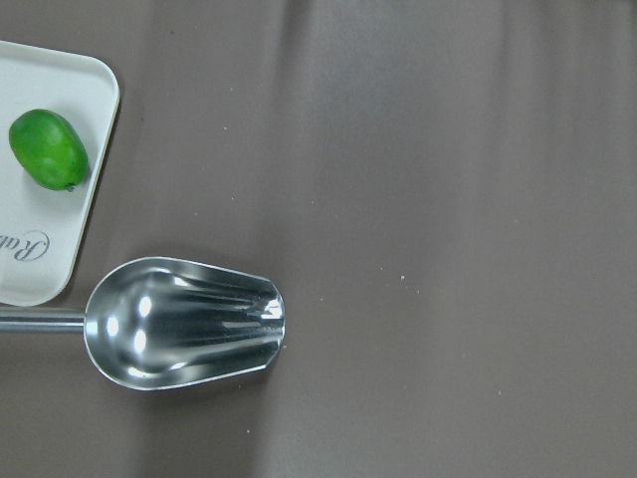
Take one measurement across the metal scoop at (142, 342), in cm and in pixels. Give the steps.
Real size ≈ 9.9 cm
Edges: (142, 258), (142, 389)
Apparent size = 389 − 258 = 131 px
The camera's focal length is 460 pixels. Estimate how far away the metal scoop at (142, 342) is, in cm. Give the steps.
Depth = focal length × real size / apparent size = 460 × 9.9 / 131 = 34.8 cm
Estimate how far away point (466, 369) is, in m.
0.381
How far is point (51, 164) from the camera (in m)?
0.358
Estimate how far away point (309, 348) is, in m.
0.383
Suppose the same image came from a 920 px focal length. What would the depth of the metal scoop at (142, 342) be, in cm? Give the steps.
Depth = focal length × real size / apparent size = 920 × 9.9 / 131 = 69.5 cm
